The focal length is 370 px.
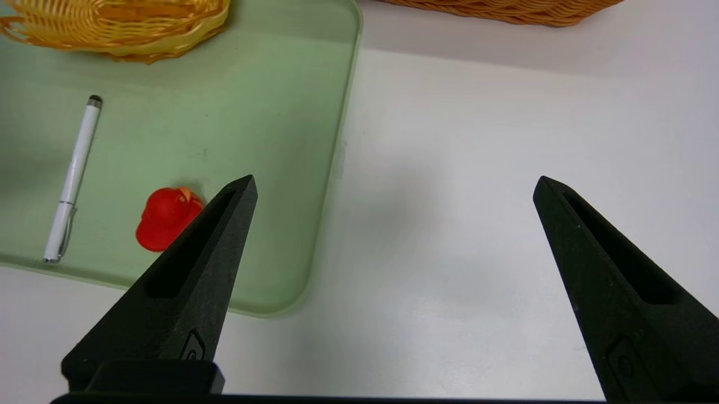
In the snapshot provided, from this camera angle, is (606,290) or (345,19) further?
(345,19)

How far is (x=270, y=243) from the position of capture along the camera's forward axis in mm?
274

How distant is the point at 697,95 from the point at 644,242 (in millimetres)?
127

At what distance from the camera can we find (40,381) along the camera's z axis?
0.265 meters

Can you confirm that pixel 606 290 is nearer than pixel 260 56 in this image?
Yes

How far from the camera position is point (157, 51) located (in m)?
0.292

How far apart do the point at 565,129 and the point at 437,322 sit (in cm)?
17.7

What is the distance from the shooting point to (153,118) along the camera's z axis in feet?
0.985

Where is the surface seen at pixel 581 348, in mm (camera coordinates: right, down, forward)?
(150, 99, 248)

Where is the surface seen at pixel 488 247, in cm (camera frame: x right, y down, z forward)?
(9.1, 3.1, 26.5)

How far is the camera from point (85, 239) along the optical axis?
0.929ft

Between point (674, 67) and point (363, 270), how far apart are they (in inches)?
11.47

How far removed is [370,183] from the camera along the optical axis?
0.280 metres

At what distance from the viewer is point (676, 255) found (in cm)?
25.6

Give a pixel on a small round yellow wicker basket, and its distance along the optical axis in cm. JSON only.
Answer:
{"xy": [151, 48], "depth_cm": 28.3}

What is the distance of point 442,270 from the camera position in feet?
0.866

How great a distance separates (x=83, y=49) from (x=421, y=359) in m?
0.338

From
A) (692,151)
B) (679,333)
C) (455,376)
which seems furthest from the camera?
(692,151)
